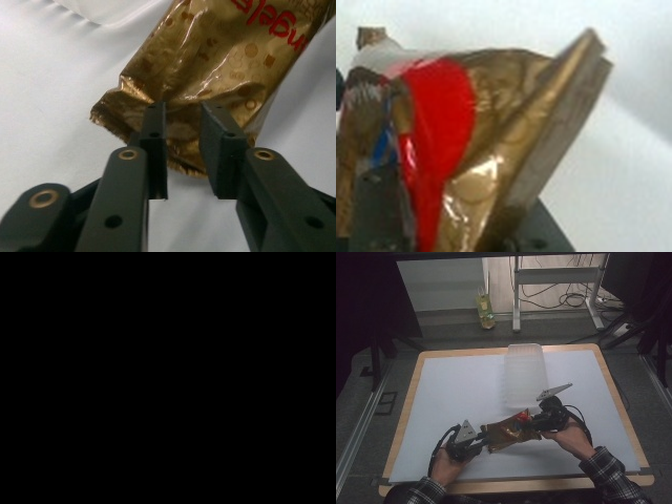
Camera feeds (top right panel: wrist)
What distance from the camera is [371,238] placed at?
0.079 metres

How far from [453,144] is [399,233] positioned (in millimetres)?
16

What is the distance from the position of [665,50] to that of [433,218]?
0.610 feet

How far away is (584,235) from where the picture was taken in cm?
20.6

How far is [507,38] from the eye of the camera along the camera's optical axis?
0.265 metres

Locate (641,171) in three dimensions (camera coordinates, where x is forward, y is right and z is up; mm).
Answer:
(216, 50, -18)

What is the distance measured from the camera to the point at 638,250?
0.200m

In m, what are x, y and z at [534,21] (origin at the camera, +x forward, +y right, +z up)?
(0.268, 0.013, 0.049)

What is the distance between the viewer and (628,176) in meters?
0.216

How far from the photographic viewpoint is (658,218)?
0.205 metres

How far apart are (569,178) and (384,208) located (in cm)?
13.9

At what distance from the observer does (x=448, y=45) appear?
0.271 meters

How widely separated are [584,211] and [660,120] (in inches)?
1.87

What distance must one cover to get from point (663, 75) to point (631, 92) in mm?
14

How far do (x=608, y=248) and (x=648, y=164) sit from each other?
0.037 m

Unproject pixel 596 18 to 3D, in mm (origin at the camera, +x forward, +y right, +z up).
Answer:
(261, 39, 48)

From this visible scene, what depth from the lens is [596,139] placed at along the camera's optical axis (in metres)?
0.227

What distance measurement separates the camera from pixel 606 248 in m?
0.202
